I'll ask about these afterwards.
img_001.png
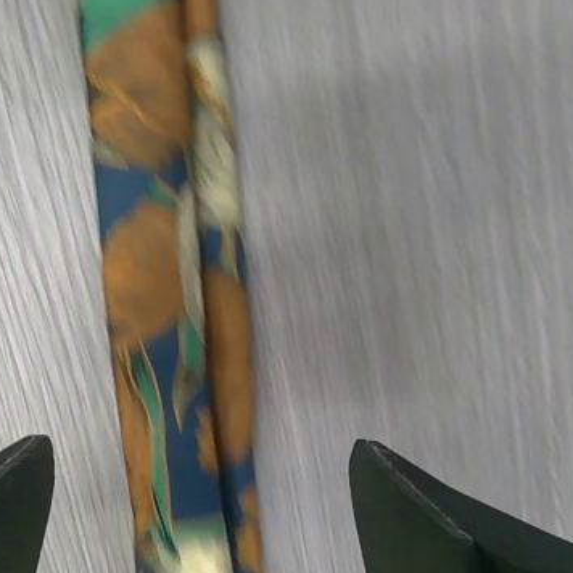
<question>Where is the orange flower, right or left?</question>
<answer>Left</answer>
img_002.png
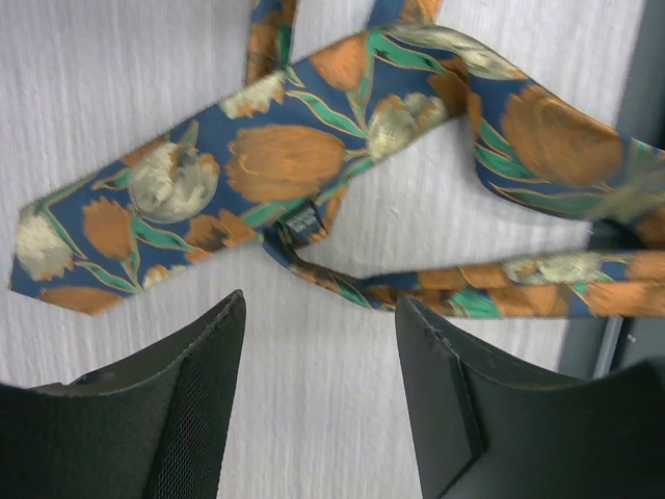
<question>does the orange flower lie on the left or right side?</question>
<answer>Right</answer>
